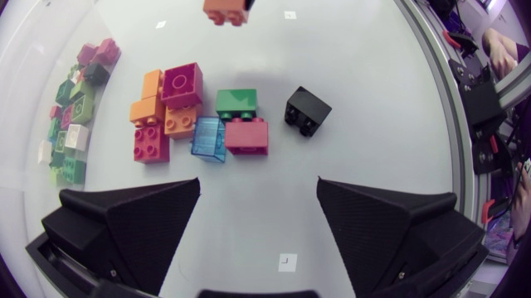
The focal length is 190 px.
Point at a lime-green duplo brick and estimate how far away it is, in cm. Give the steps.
Position in the image: (235, 100)
Endpoints: (216, 105), (255, 105)
Size in the image = 255 - 216 = 39 px
Actual size ≈ 3.1 cm
Depth = focal length * actual size / size in the image = 190 * 3.1 / 39 = 15.1 cm
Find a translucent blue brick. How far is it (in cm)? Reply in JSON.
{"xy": [209, 150], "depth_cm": 13.5}
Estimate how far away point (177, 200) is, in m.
0.08
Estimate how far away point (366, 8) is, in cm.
21.8
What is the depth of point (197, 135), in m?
0.14
